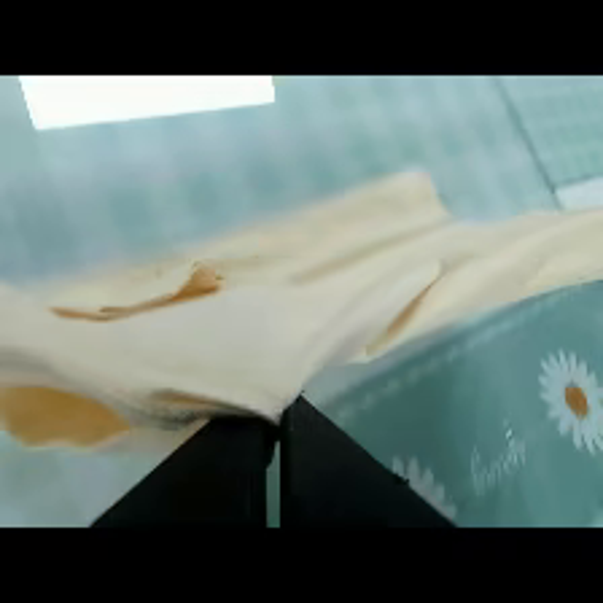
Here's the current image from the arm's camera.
Question: If I'm looking through this camera, how far away is the point at column 106, row 144 (cm)?
Answer: 61.5

Question: distance camera the point at column 429, row 364
Give it in cm.
Answer: 72.3

Question: Is the point at column 496, row 197 less than 45 cm out from the lens?
Answer: No

Question: What is the depth value of the point at column 114, row 189 (cm)?
Answer: 60.6

